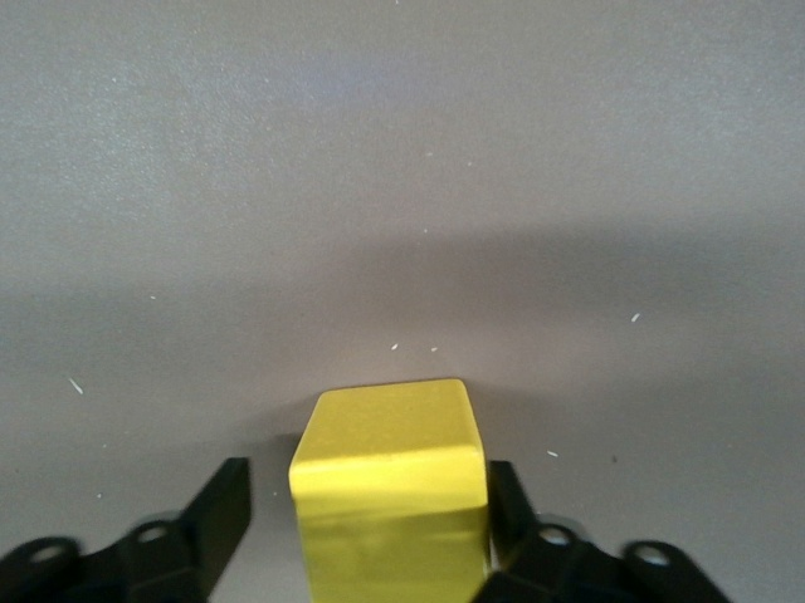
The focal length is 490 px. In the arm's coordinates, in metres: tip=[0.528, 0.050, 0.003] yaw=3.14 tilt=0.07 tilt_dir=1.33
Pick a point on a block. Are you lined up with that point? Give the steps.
Block: at (389, 496)
Spot straight below the gripper: (373, 480)
Error right in the picture ≈ 0.007 m
Error up in the picture ≈ 0.018 m, after correcting for the viewing angle (in raw pixels, the point is below the landing spot)
Picture right, in the arm's axes = (cos(yaw), sin(yaw)) = (cos(3.14), sin(3.14)) = (-1.000, 0.002)
Picture up, in the arm's axes = (-sin(yaw), cos(yaw)) = (-0.002, -1.000)
Move = error right × picture right + error up × picture up = 0.007 × (-1.000, 0.002) + 0.018 × (-0.002, -1.000) = (-0.007, -0.018) m
Target = tip + move = (0.528, 0.050) + (-0.007, -0.018) = (0.521, 0.032) m
Length of the move = √((-0.007)² + (-0.018)²) = 0.019 m
Lined up (within 0.02 m)? 0.019 < 0.02, so yes
